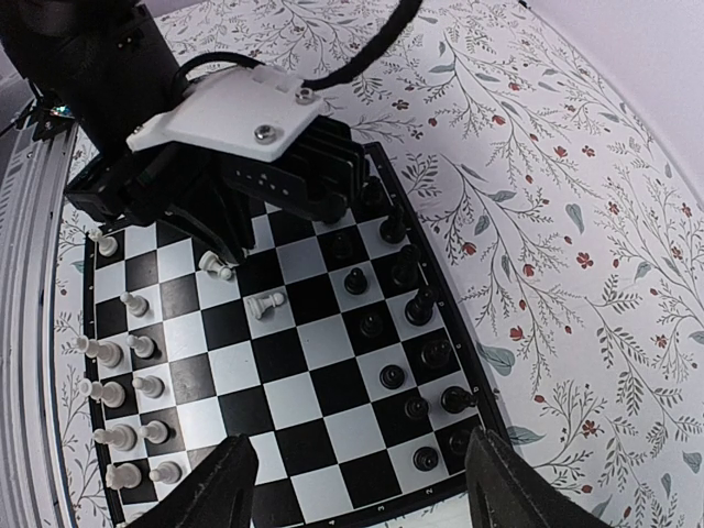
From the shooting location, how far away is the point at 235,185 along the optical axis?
0.135m

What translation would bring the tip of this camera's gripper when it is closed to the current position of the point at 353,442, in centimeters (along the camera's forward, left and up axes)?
(12.1, 0.1, -6.0)

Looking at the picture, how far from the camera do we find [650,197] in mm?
317

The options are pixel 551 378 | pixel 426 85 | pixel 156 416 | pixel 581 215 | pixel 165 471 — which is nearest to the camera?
pixel 165 471

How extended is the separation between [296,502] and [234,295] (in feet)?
0.480

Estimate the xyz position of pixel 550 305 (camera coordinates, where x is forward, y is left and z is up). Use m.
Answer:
(0.268, -0.156, -0.035)

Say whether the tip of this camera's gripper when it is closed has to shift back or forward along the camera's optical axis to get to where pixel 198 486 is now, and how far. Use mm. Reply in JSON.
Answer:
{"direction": "back", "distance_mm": 28}

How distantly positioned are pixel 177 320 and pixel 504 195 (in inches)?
11.35

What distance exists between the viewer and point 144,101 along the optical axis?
0.133 m

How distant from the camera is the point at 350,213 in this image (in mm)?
285

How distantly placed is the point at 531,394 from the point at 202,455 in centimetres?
23.1

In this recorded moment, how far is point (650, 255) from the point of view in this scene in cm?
28.6

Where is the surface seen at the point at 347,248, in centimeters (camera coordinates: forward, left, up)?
(26.5, 0.5, 0.9)

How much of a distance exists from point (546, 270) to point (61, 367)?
0.419 metres

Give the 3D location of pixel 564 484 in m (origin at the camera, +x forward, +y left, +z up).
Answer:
(0.208, -0.152, -0.161)

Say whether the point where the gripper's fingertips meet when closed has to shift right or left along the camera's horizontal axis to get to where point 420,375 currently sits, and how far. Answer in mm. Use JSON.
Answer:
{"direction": "right", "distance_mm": 42}

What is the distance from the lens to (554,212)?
1.003 feet

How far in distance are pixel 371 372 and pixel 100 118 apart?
20.7 centimetres

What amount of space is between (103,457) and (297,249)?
0.215 metres

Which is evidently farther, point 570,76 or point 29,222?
point 570,76

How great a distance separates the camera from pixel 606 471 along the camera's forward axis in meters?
0.208

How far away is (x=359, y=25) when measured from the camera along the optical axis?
439mm

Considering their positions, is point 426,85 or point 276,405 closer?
point 276,405

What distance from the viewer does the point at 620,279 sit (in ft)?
0.906

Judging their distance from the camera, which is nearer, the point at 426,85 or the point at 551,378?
the point at 551,378

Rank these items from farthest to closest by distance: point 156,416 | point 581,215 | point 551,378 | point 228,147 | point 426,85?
1. point 426,85
2. point 581,215
3. point 551,378
4. point 156,416
5. point 228,147

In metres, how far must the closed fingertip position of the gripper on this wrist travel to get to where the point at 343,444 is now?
0.135
